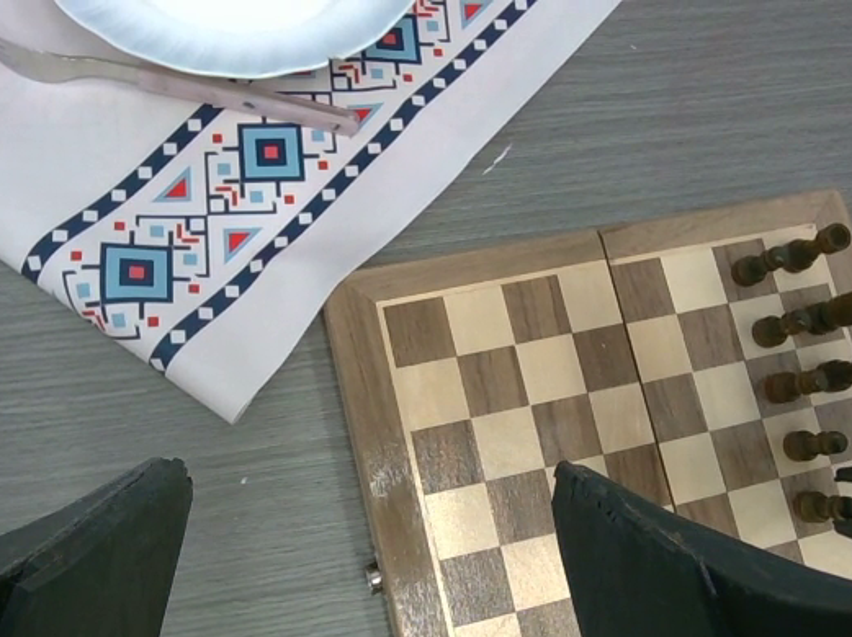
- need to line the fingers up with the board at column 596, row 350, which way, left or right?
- right
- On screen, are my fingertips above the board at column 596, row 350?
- no
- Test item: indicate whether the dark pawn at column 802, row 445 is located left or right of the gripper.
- right
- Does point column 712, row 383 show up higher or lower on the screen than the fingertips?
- higher
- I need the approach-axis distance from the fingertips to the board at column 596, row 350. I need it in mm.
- approx. 136 millimetres
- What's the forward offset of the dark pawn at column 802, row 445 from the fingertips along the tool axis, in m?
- approx. 0.096 metres
